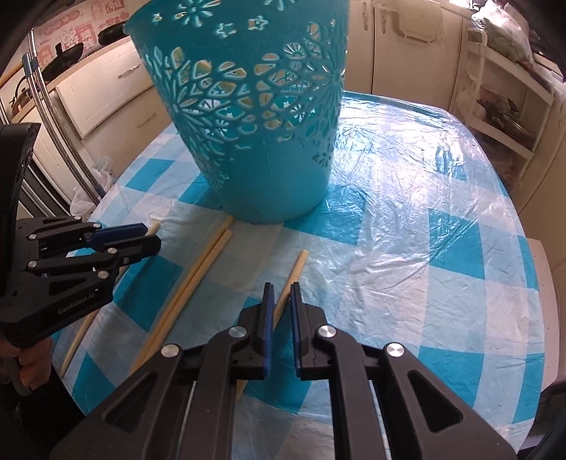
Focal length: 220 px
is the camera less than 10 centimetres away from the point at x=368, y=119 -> Nope.
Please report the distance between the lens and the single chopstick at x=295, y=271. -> 13.6 centimetres.
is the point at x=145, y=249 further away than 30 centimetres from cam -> Nope.
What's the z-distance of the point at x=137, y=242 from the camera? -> 13.6 centimetres.
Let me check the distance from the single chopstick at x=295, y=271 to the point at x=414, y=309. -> 8.0 centimetres.
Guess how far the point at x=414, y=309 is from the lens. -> 11.0 centimetres.
